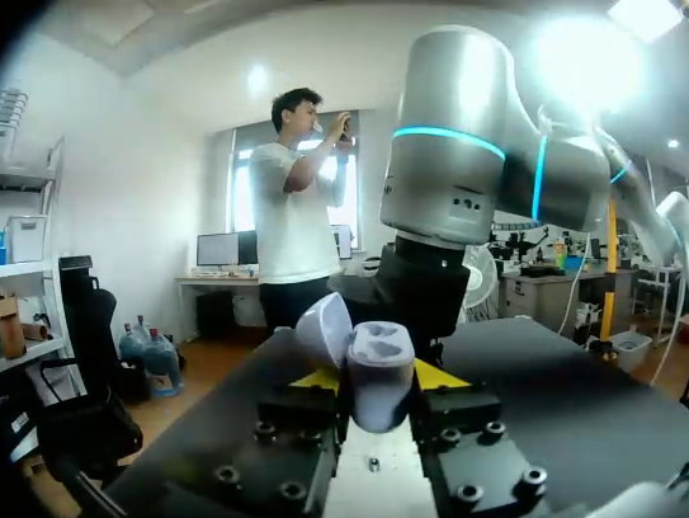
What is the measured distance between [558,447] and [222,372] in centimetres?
223.2

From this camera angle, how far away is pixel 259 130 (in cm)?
299.3

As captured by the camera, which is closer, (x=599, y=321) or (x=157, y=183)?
(x=599, y=321)

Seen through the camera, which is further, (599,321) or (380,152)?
(380,152)

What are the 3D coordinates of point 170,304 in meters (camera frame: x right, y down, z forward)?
(-1.829, 0.454, 2.331)

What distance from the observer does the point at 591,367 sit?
0.880 ft

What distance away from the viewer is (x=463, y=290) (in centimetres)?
20.2

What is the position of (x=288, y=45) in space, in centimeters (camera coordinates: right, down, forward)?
(-51.6, -170.6, 160.9)

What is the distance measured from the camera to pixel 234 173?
312.4cm

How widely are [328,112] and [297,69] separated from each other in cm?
87.0

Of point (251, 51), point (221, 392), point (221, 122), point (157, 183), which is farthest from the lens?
point (221, 122)

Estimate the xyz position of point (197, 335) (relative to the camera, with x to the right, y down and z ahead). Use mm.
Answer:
(-1735, 870, 2681)

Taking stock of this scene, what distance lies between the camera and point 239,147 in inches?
120.56

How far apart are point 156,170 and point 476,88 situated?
2.945 metres

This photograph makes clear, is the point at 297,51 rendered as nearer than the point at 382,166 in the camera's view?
Yes

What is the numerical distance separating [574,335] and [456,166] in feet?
5.804

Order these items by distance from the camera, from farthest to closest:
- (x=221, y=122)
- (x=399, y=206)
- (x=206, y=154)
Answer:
(x=206, y=154), (x=221, y=122), (x=399, y=206)

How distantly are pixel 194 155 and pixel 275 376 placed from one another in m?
3.199

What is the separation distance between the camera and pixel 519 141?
17.0 cm

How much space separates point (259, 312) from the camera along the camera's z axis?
2.989m

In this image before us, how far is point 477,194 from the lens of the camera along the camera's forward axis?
167 mm

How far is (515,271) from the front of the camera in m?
1.470

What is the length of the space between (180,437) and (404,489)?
0.866 ft
